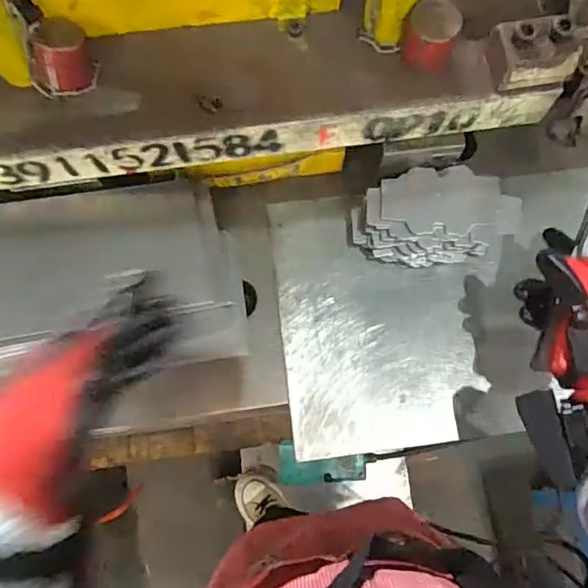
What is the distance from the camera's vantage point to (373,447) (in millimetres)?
517

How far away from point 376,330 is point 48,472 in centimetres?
32.3

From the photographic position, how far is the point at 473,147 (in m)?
0.585

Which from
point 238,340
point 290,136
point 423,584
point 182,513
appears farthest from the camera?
point 182,513

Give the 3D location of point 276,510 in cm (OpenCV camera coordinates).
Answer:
(-3.8, 49.3, 122.1)

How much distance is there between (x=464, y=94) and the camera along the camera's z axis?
460mm

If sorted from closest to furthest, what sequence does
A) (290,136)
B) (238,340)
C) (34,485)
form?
1. (34,485)
2. (290,136)
3. (238,340)

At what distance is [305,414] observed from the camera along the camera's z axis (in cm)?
51.8

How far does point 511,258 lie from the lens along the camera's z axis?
1.803ft

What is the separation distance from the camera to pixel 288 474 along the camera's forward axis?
1.173 metres

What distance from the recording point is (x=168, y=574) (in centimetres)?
129.2

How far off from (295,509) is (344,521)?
576 millimetres

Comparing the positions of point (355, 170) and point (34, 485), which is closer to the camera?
point (34, 485)

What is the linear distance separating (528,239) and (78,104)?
17.22 inches

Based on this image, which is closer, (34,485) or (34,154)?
(34,485)

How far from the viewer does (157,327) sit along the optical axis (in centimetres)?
42.1

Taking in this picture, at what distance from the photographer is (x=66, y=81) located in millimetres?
444

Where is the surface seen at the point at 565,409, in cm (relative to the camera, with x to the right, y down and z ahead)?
(20.1, 8.6, 39.3)

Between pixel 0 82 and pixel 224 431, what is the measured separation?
37.56 inches

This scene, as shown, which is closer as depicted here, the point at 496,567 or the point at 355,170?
the point at 496,567

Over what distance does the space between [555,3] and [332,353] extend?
1.540ft

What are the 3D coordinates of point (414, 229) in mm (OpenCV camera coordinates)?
(114, -60, 513)

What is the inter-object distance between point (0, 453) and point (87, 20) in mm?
332
